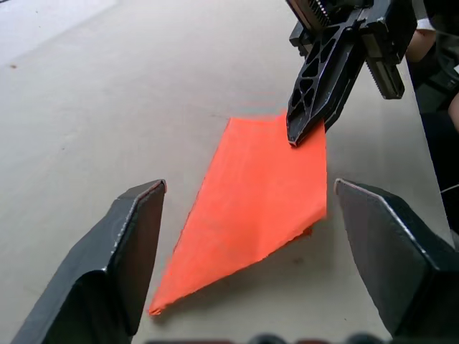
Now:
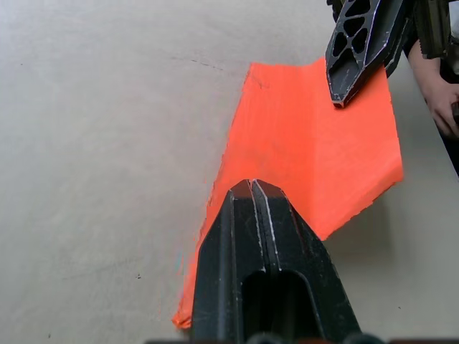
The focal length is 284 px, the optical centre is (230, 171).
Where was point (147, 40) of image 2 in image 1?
[192, 99]
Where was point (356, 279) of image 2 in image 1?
[327, 299]
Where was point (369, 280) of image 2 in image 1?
[339, 302]
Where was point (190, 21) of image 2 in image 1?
[227, 83]
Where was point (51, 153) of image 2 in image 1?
[119, 181]
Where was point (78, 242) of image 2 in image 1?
hidden
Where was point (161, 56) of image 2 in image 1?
[201, 112]
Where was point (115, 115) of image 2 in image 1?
[163, 156]
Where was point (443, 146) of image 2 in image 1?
[437, 200]
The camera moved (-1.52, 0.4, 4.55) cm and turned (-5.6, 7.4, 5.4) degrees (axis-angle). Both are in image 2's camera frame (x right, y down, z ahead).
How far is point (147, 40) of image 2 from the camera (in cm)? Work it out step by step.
Match in image 1: (192, 99)
Lens distortion: small
Without the rotation = (192, 99) rotated by (5.6, -7.4, -5.4) degrees = (144, 72)
Shift in y = 72 - 40 = 32 px
Pixels from centre = 72 - 171 = -99 px
Depth = (focal length · move down - pixels from centre · move ahead) / shift = (284 · 0.4 - (-99) · 4.55) / 32 = (113.6 - (-450.45)) / 32 = 564.05 / 32 = 17.6 cm
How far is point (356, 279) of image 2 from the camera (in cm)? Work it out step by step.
Match in image 1: (327, 299)
Lens distortion: small
Without the rotation = (327, 299) rotated by (5.6, -7.4, -5.4) degrees = (294, 256)
Shift in x = 294 - 356 = -62 px
Pixels from centre = 294 - 230 = 64 px
Depth = (focal length · move right - pixels from centre · move ahead) / shift = (284 · (-1.52) - 64 · 4.55) / (-62) = (-431.68 - 291.2) / (-62) = -722.88 / (-62) = 11.7 cm
